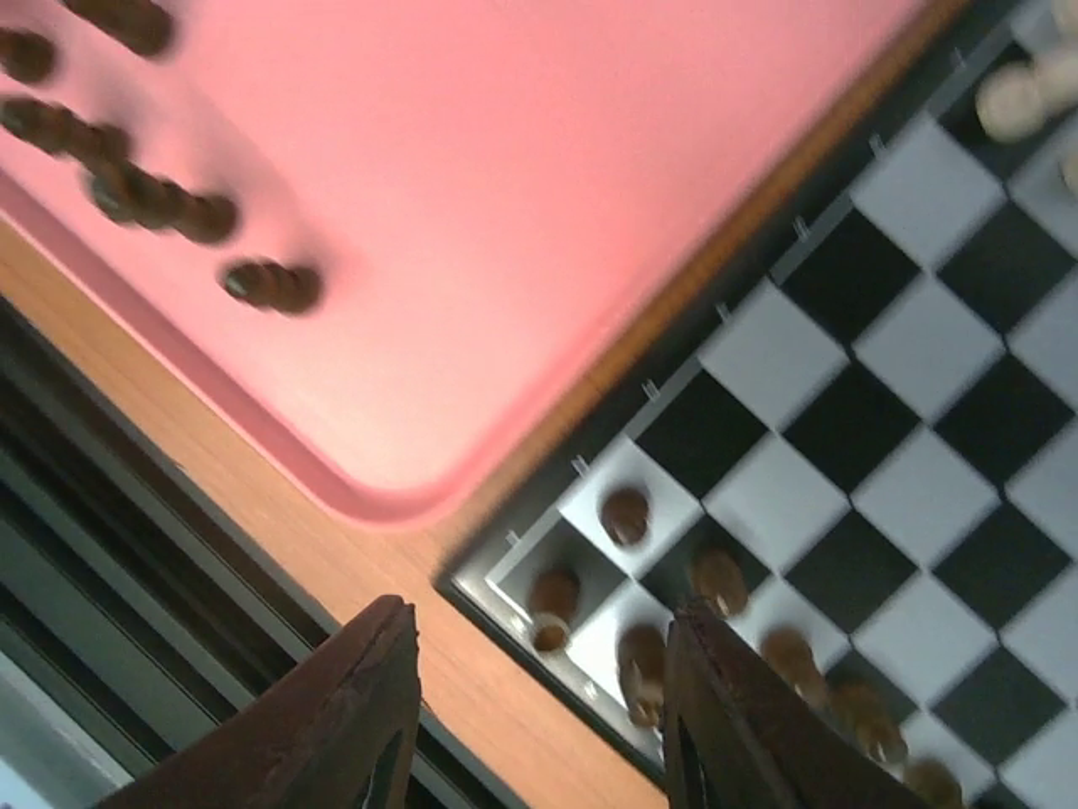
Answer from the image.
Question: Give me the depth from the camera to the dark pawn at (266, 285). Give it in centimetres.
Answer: 18.6 cm

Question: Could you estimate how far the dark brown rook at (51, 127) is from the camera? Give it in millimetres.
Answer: 186 mm

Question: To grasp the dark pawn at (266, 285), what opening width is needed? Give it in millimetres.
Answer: 14 mm

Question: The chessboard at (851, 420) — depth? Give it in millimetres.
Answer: 199 mm

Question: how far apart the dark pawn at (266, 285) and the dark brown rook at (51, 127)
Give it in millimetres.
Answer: 76 mm

